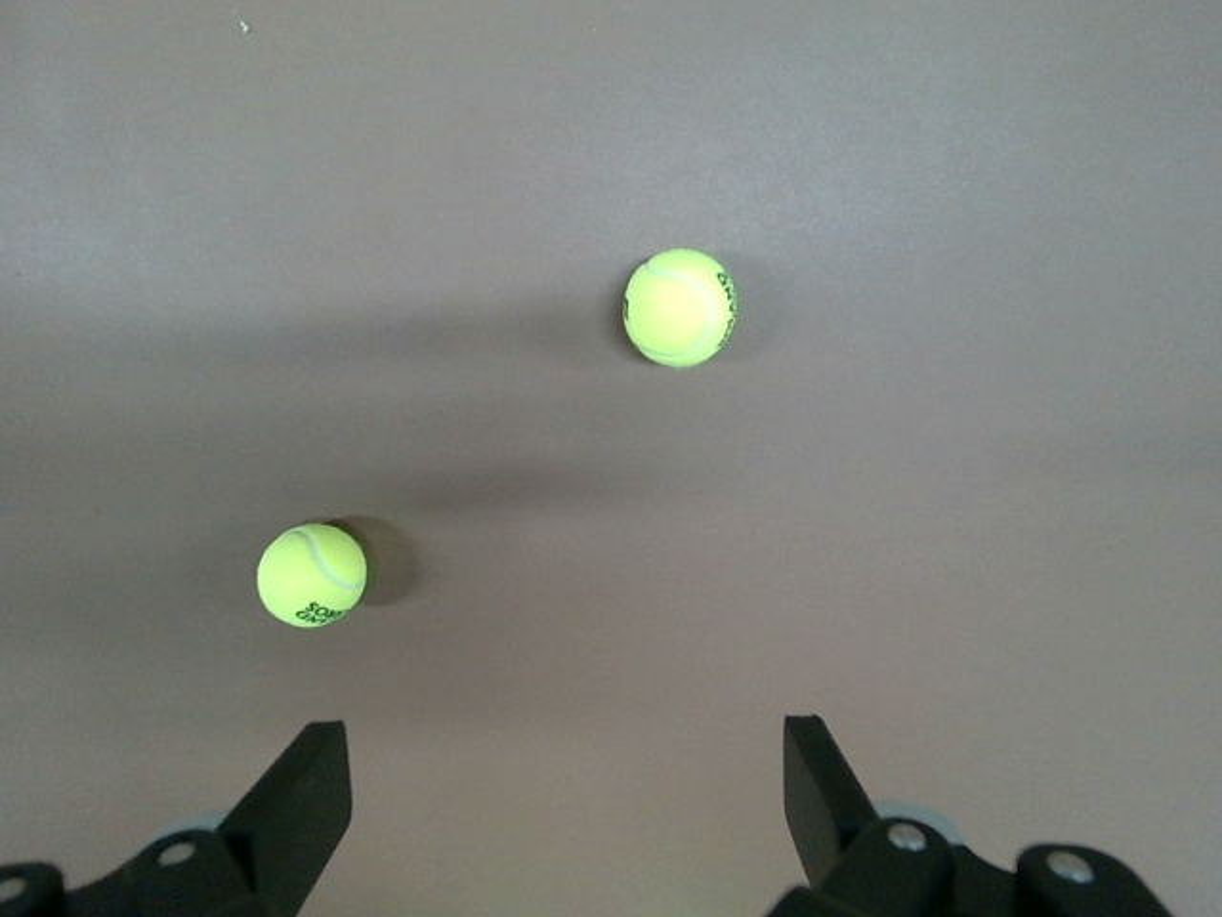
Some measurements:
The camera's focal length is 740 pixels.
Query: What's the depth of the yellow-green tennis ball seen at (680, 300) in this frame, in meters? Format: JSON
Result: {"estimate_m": 0.41}
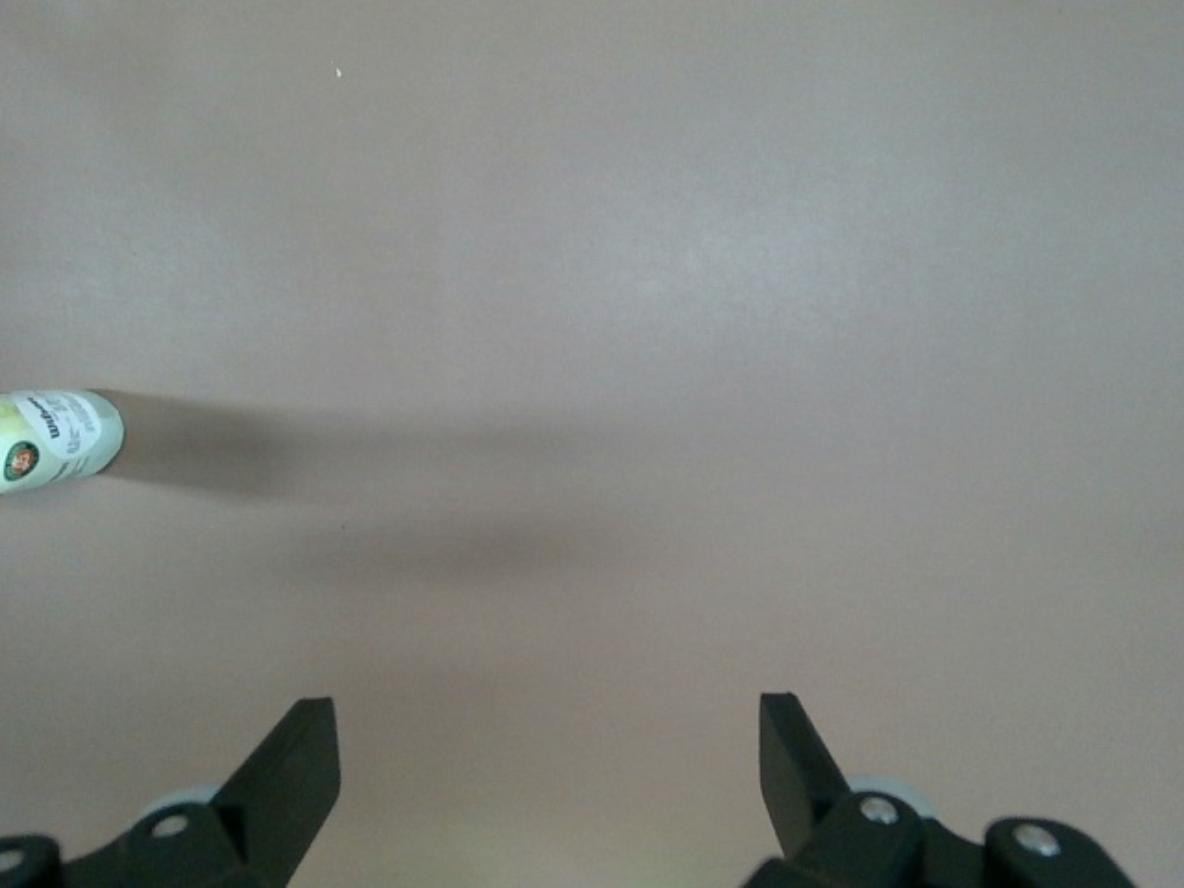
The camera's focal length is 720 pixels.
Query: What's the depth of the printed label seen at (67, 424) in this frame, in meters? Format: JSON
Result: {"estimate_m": 0.53}
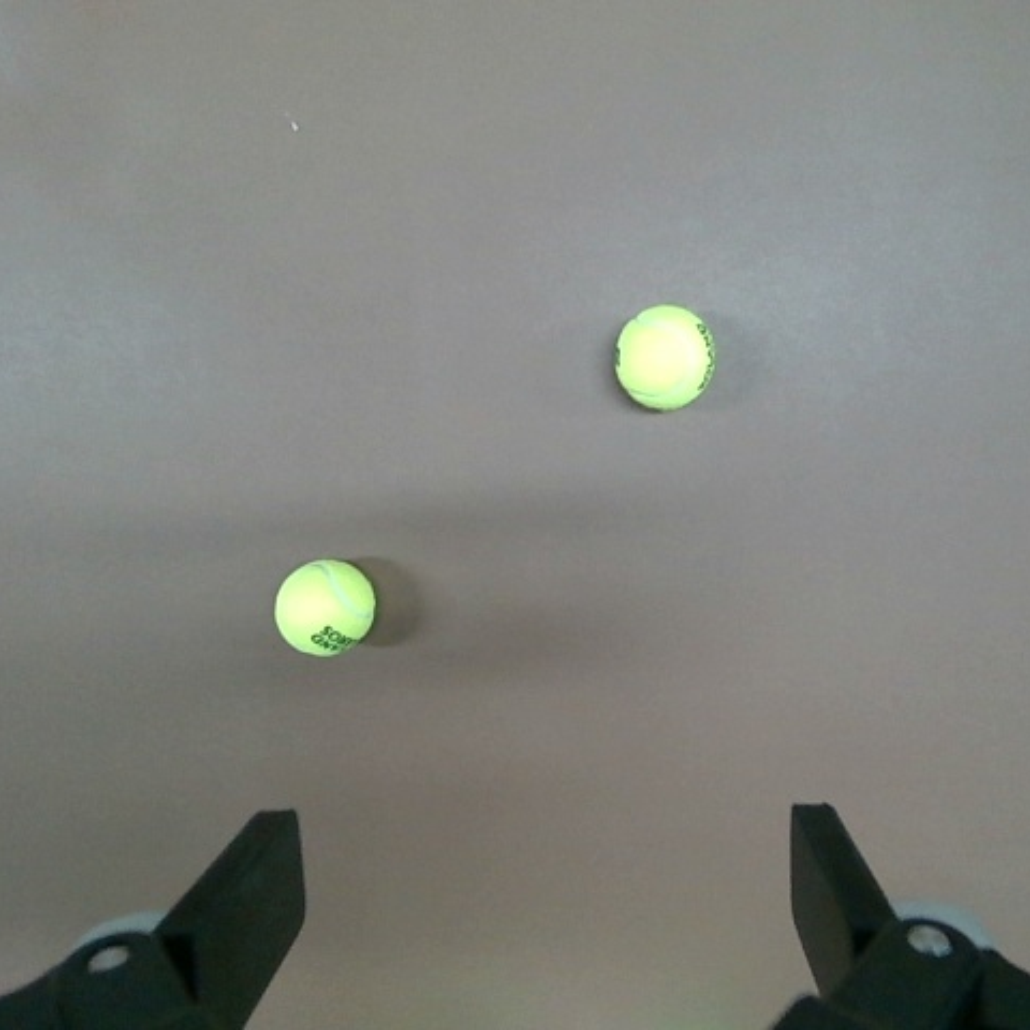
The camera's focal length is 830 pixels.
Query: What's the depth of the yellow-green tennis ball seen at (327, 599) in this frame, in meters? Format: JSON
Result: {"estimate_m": 0.57}
